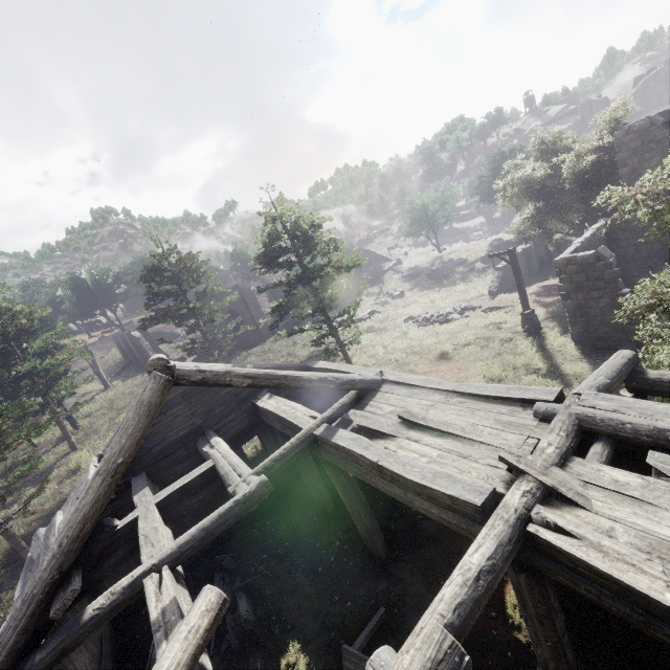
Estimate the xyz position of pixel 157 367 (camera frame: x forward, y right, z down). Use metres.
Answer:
(6.38, -3.38, 0.63)

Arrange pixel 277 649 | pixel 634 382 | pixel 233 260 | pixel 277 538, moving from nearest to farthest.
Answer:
pixel 634 382, pixel 277 649, pixel 277 538, pixel 233 260

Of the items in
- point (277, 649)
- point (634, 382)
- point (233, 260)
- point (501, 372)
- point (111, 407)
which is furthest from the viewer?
point (233, 260)

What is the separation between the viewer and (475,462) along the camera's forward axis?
534 cm

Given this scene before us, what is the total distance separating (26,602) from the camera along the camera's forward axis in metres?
5.08

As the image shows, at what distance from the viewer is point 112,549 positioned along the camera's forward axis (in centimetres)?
745

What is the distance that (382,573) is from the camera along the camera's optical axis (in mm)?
9297

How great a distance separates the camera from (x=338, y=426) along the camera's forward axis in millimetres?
8016

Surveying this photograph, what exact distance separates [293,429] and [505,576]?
6.41m

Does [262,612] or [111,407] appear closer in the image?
[262,612]

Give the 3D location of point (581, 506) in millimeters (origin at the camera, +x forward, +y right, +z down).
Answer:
(4121, 3033, 2106)

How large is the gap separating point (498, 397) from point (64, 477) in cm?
2333

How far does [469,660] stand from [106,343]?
67.0 meters

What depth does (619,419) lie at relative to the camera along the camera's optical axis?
481cm

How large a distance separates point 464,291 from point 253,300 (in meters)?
22.0

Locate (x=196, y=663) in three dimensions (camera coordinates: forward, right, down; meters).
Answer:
(4.09, -1.69, 4.01)

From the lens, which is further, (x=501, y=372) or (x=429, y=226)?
(x=429, y=226)

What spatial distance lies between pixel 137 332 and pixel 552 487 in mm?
40628

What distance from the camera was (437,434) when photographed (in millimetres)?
6316

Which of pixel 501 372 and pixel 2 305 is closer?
pixel 501 372

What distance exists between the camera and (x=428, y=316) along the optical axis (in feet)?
87.7

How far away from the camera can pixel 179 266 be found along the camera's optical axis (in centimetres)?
2212

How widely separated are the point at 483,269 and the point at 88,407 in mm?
41655
